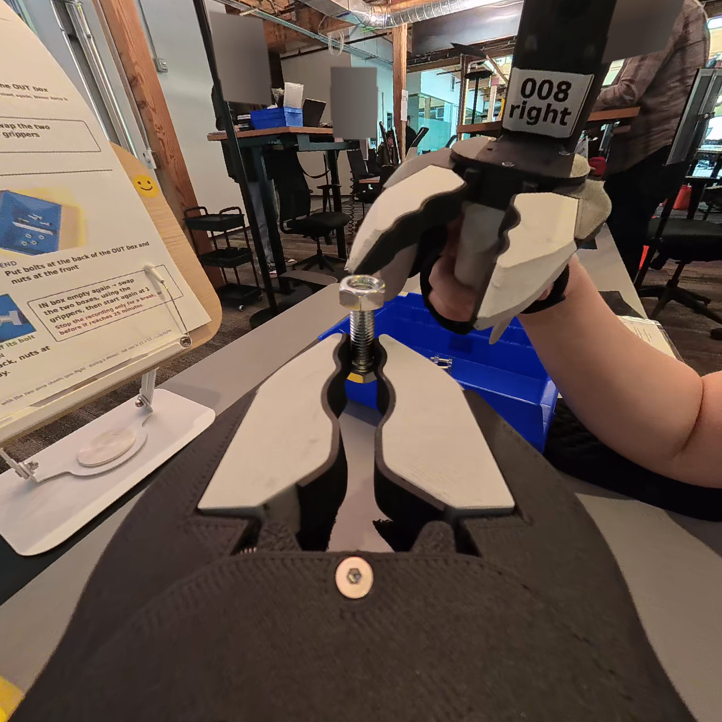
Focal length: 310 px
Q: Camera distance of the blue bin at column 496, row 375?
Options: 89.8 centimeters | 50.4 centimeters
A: 50.4 centimeters
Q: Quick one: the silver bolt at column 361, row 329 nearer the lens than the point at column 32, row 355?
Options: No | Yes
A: Yes
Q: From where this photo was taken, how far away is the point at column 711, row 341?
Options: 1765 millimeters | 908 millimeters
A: 1765 millimeters
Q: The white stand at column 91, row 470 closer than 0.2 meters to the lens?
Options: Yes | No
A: No
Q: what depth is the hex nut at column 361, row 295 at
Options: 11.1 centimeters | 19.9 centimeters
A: 11.1 centimeters
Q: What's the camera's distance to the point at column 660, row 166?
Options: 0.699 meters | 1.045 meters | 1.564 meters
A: 1.564 meters
